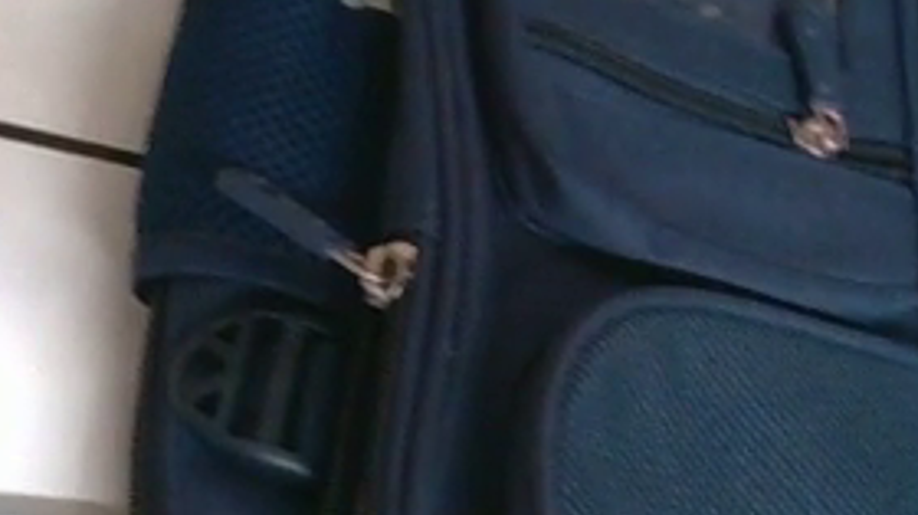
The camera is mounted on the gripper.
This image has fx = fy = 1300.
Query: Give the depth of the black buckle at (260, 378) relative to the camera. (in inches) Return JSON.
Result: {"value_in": 9.7}
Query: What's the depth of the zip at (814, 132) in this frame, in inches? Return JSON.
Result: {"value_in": 12.0}
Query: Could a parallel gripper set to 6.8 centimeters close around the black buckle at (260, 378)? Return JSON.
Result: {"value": true}
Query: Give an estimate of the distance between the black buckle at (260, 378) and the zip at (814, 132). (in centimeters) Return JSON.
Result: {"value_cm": 14.4}
